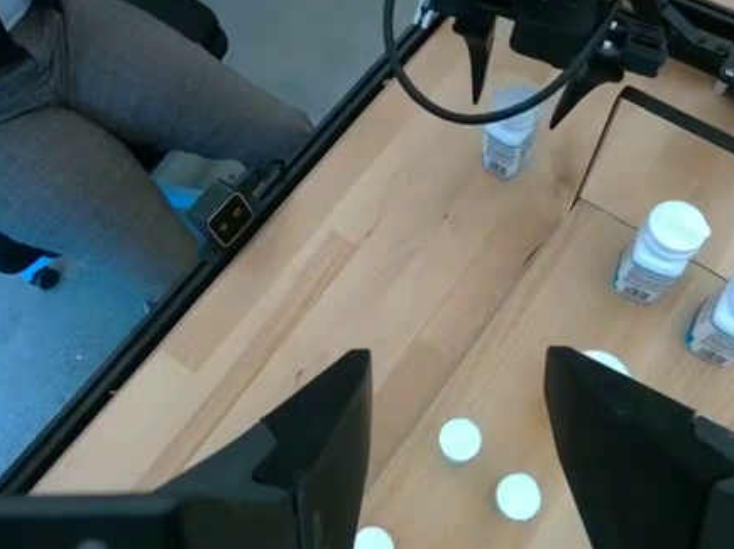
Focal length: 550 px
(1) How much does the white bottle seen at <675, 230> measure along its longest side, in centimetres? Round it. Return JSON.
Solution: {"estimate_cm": 8}
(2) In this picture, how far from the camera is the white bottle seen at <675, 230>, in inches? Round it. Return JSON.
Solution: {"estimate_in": 14}
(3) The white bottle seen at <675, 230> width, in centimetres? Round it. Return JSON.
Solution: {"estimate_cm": 4}
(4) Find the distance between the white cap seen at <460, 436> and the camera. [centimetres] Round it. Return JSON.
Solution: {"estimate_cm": 34}
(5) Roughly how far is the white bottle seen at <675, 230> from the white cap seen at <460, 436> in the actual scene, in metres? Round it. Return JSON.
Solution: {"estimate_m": 0.20}
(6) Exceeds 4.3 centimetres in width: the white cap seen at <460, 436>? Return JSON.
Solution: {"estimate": false}
